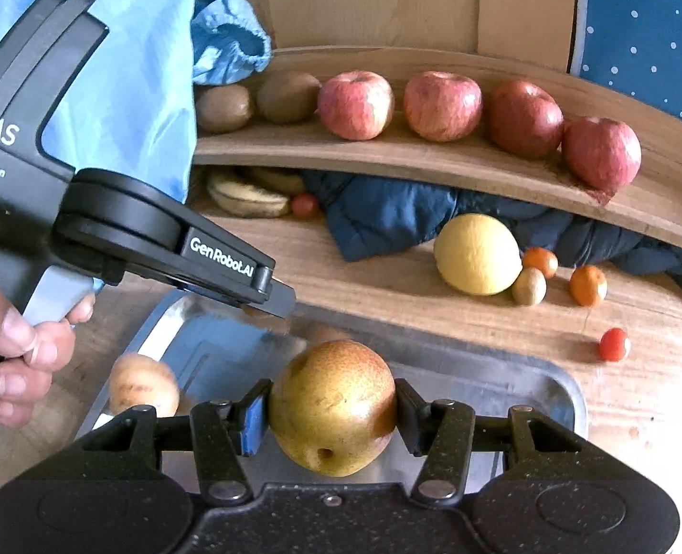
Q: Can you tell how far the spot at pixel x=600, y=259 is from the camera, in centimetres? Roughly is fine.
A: 25 cm
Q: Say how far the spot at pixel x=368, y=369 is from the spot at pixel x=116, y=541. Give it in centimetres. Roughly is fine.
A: 9 cm
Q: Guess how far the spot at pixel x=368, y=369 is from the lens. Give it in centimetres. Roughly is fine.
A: 12 cm
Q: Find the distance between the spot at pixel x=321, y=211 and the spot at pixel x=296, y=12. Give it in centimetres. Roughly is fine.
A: 22 cm
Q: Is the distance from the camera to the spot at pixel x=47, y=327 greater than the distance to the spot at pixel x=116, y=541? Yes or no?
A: Yes
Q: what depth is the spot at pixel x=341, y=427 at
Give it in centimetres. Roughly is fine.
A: 10 cm
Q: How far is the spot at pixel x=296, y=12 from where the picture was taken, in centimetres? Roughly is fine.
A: 29 cm
